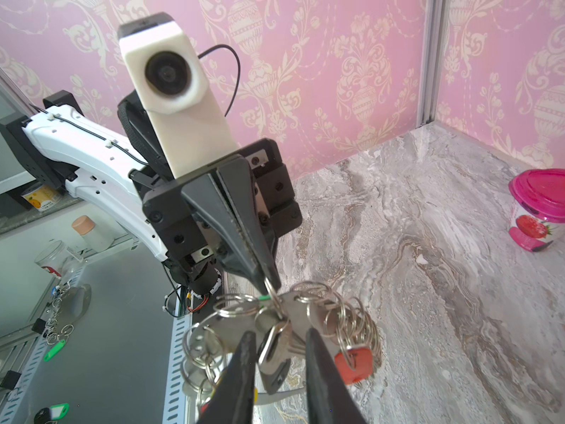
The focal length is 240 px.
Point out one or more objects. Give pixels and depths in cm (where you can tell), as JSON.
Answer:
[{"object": "red tag", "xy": [354, 361]}, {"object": "pink-lidded cup", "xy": [554, 205], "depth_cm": 34.4}, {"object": "keys", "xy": [274, 351], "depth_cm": 10.6}]

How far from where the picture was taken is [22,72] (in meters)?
0.505

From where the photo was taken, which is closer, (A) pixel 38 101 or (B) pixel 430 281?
(B) pixel 430 281

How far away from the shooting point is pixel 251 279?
4.20 inches

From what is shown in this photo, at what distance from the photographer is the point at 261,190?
0.182 meters

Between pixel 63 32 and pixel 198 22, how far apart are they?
0.279 meters

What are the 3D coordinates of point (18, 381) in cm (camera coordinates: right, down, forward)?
(-58.4, 34.8, 52.6)

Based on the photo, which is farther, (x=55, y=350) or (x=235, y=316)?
(x=55, y=350)

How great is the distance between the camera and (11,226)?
736 mm

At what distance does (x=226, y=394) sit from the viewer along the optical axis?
6.4cm

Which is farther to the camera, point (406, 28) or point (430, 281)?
point (406, 28)

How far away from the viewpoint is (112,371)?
48.0 cm

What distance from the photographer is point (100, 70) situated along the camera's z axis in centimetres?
53.4

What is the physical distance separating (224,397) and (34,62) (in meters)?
0.766

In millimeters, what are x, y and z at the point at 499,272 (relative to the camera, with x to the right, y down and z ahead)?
(363, 94, 406)

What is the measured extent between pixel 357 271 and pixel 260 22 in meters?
0.572

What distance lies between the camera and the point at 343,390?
6.6 centimetres

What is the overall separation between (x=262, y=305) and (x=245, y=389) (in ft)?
0.146
